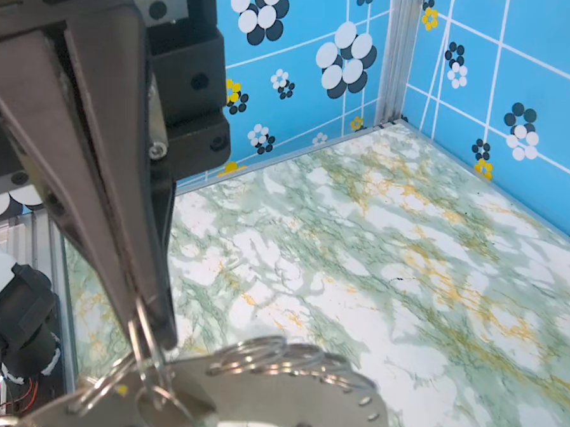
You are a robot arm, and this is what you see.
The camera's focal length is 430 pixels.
Prompt: Depth estimate for pixel 437,359, please. (in centimetres) Round it. Tell me briefly.
Response: 55 centimeters, roughly.

Prompt: Please report the distance between the lens and pixel 243,381. (in centimetres) Round it. Tell me briefly.
Response: Roughly 10 centimeters.

Prompt: Estimate depth: pixel 287,141. (in centimetres) Round it. Tell me briefly.
Response: It's roughly 93 centimeters from the lens.

Prompt: Estimate how far from the lens pixel 143,3 is. (in centimetres) Round it. Tell me briefly.
Response: 13 centimeters, roughly.

Prompt: Give the depth of pixel 259,18 relative to the camera. (in centimetres) Round it. Tell me briefly.
Response: 75 centimeters, roughly.

Prompt: Let me check the distance from pixel 143,3 to pixel 259,18. (in centimetres) Round it. Tell me briefly.
Response: Straight line: 67 centimeters.

